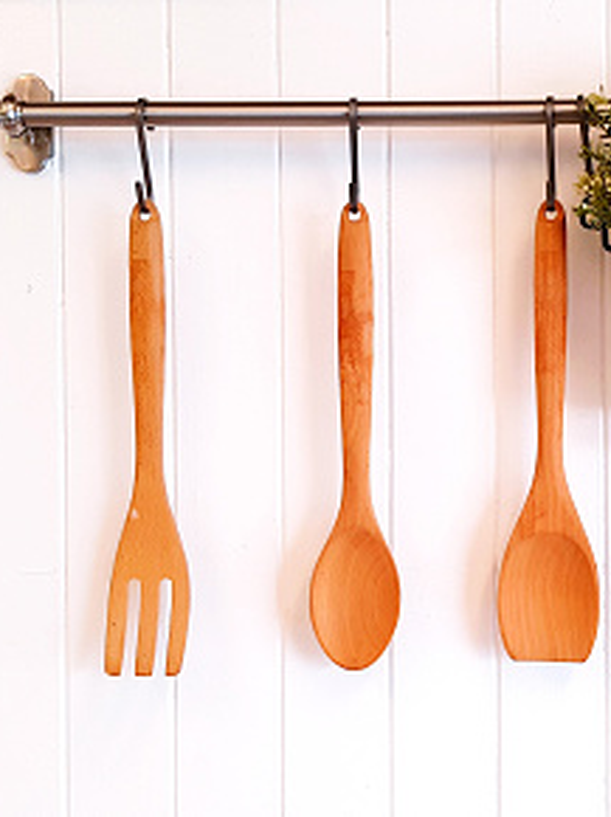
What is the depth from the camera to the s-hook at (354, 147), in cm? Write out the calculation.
Edge pixels: (354, 98), (353, 211)
Real size across the view ≈ 7.2 cm
Size in the image = √((354 − 353)² + (211 − 98)²) = 113 px
Focal length ≈ 1560 px
Distance = focal length × real size ÷ size in the image = 1560 × 7.2 ÷ 113 = 99.4 cm
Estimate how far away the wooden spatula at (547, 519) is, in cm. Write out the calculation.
Edge pixels: (550, 202), (547, 664)
Real size across the view ≈ 30.5 cm
Size in the image = √((550 − 547)² + (664 − 202)²) = 462 px
Distance = focal length × real size ÷ size in the image = 1560 × 30.5 ÷ 462 = 103.0 cm
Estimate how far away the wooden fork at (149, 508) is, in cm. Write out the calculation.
Edge pixels: (161, 216), (134, 675)
Real size across the view ≈ 30.1 cm
Size in the image = √((161 − 134)² + (675 − 216)²) = 460 px
Distance = focal length × real size ÷ size in the image = 1560 × 30.1 ÷ 460 = 102.1 cm
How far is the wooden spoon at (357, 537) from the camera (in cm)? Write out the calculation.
Edge pixels: (357, 202), (354, 669)
Real size across the view ≈ 30.8 cm
Size in the image = √((357 − 354)² + (669 − 202)²) = 467 px
Distance = focal length × real size ÷ size in the image = 1560 × 30.8 ÷ 467 = 102.9 cm
